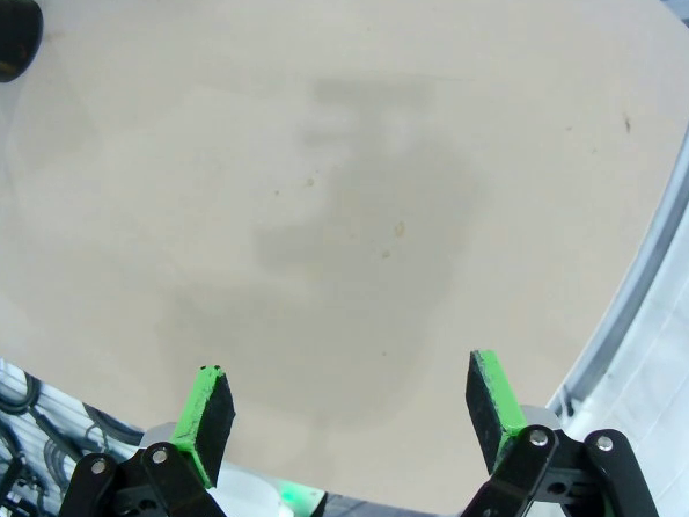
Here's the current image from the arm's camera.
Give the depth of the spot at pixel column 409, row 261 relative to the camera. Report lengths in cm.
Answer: 33 centimeters
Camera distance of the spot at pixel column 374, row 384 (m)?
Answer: 0.37 meters
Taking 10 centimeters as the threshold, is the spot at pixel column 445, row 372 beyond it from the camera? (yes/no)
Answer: yes
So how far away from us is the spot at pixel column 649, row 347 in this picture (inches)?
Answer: 44 inches
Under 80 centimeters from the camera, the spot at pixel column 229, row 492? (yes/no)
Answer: yes
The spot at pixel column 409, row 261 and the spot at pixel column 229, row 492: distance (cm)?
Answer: 46 centimeters
